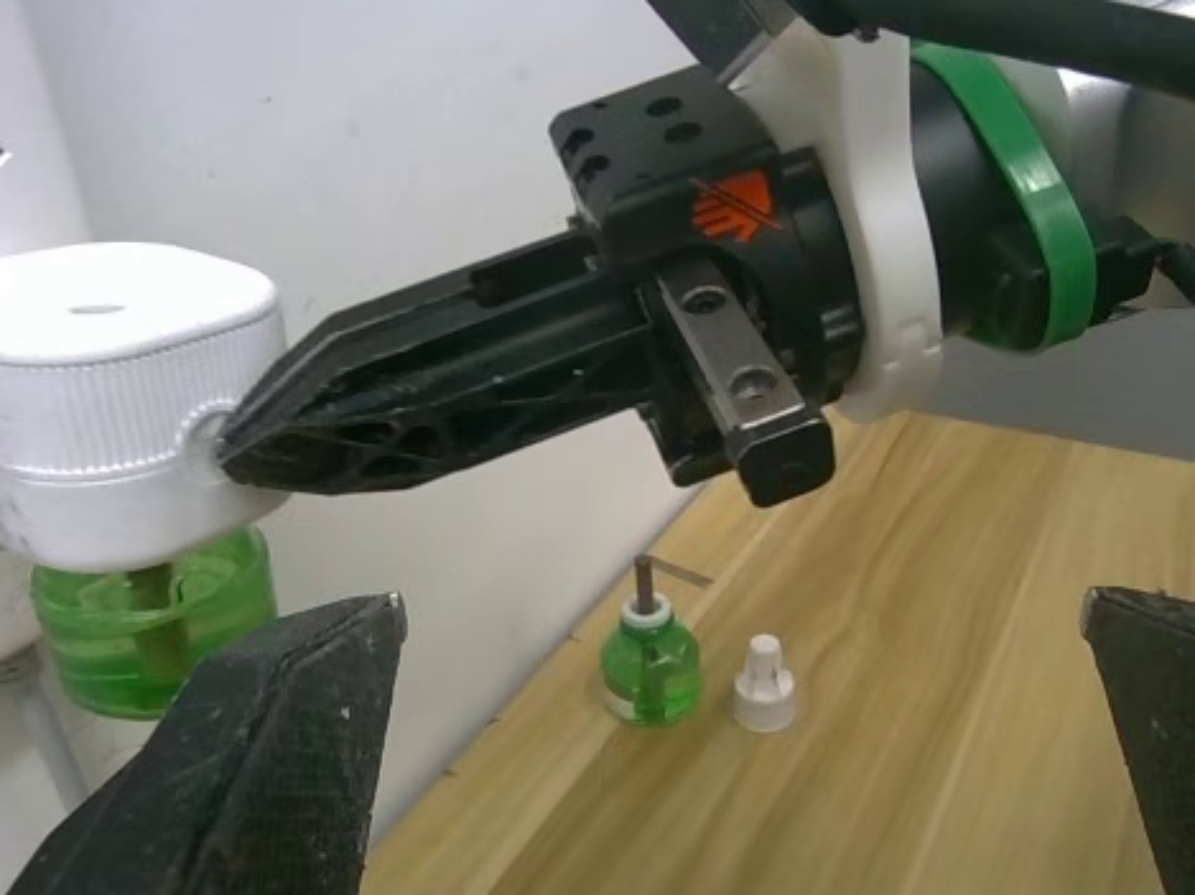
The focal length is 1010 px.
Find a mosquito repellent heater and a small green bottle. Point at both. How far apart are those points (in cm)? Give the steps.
Mosquito repellent heater: at (87, 386), depth ≈ 15.7 cm
Small green bottle: at (653, 661), depth ≈ 43.4 cm
Gap in the image plane ≈ 11.6 cm
Depth gap = 43.4 - 15.7 = 27.7 cm
Distance = √(gap in the image plane² + depth gap²) = √(11.6² + 27.7²) = 30.0 cm
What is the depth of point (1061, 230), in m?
0.15
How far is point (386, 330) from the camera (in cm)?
15.9
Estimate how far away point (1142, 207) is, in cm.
16.9
